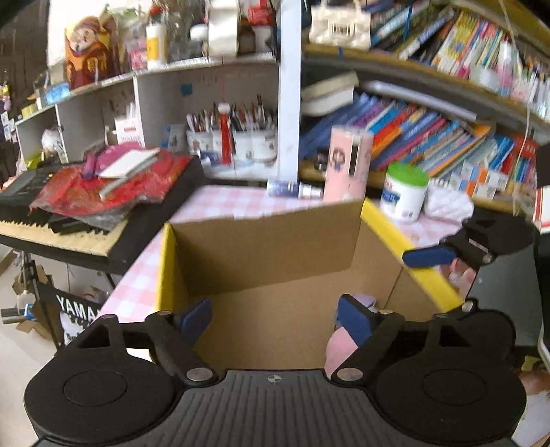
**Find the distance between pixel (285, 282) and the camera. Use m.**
Roughly 0.358 metres.

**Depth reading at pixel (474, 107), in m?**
Roughly 0.492 metres.

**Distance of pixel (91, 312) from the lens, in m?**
Roughly 0.740 metres.

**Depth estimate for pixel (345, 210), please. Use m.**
Roughly 0.311 metres.

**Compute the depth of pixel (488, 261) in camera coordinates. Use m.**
Roughly 0.124 metres.

